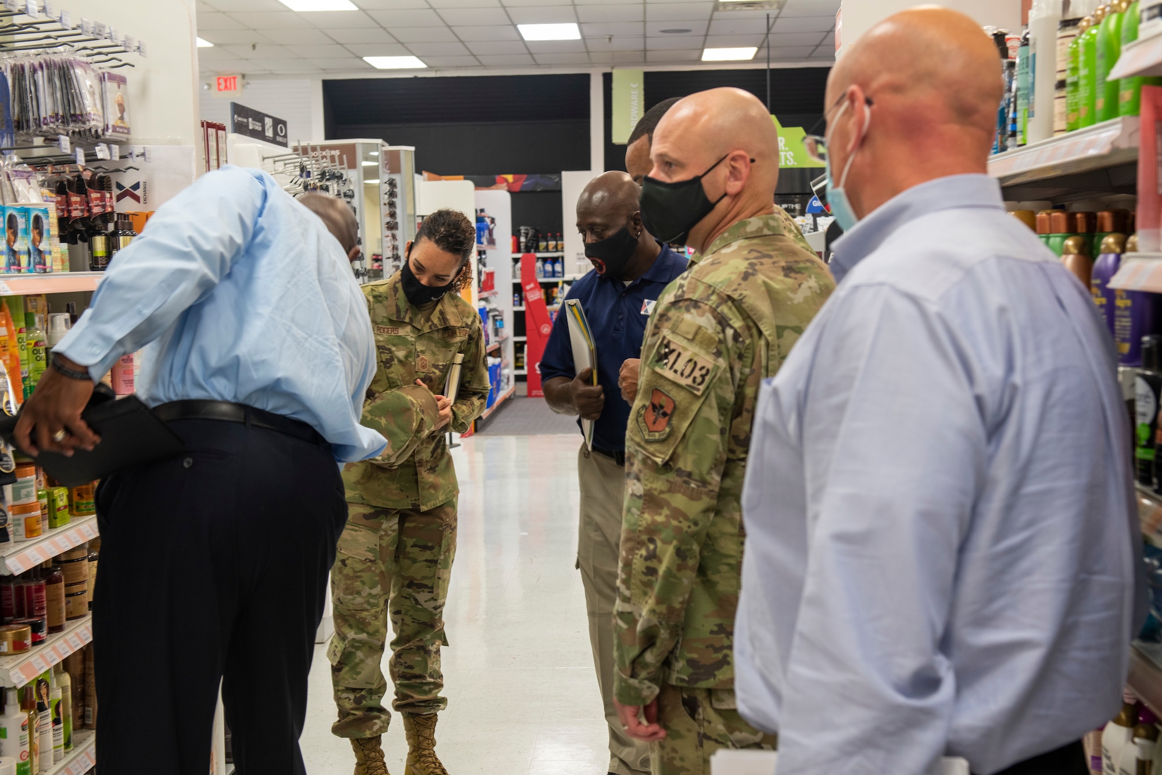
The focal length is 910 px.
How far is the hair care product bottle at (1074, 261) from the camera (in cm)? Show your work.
Edge pixels: (1068, 237), (1087, 288)
Real size ≈ 9.6 cm
Size in the image = sqrt((1087 - 1068)^2 + (288 - 237)^2) = 54 px
Distance = focal length * real size / size in the image = 910 * 9.6 / 54 = 161.8 cm
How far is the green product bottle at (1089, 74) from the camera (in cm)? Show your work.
Edge pixels: (1096, 8), (1085, 126)
Real size ≈ 19.3 cm
Size in the image = sqrt((1096 - 1085)^2 + (126 - 8)^2) = 119 px
Distance = focal length * real size / size in the image = 910 * 19.3 / 119 = 147.6 cm
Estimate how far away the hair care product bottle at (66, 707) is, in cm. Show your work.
Edge pixels: (61, 662), (64, 752)
Real size ≈ 24.3 cm
Size in the image = sqrt((64 - 61)^2 + (752 - 662)^2) = 90 px
Distance = focal length * real size / size in the image = 910 * 24.3 / 90 = 245.7 cm
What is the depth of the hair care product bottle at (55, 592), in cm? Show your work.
Edge pixels: (52, 560), (58, 632)
Real size ≈ 18.9 cm
Size in the image = sqrt((58 - 52)^2 + (632 - 560)^2) = 72 px
Distance = focal length * real size / size in the image = 910 * 18.9 / 72 = 238.9 cm
